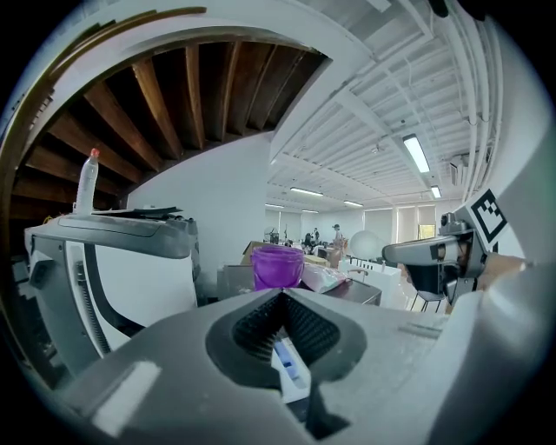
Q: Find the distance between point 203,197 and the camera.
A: around 1.37 m
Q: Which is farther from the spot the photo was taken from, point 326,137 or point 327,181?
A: point 327,181
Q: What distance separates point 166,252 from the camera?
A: around 0.31 m
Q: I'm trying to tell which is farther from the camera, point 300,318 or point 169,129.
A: point 169,129
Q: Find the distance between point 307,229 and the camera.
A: around 5.45 m
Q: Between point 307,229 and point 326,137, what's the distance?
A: around 4.02 m
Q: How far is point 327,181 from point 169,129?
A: around 3.53 m
